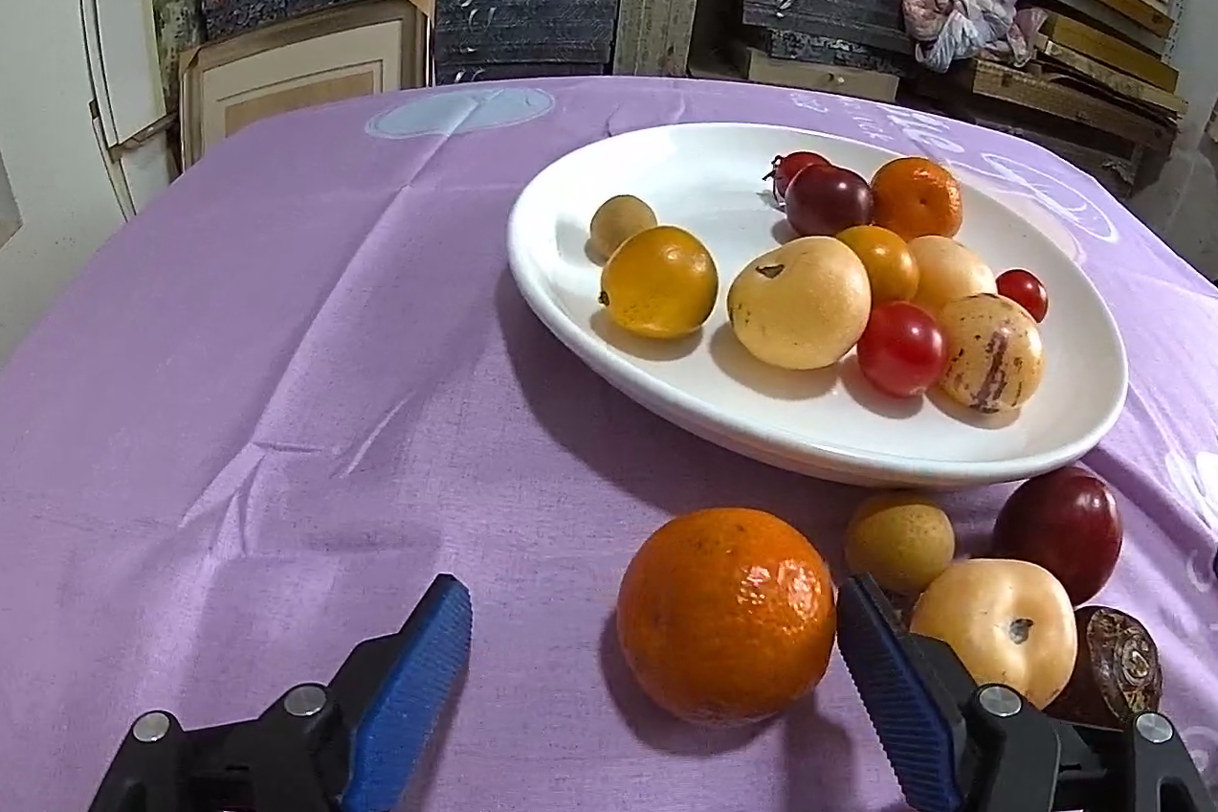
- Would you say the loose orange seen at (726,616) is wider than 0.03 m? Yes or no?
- Yes
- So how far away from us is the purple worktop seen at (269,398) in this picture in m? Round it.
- About 0.18 m
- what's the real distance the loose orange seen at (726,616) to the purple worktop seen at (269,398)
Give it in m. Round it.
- About 0.18 m
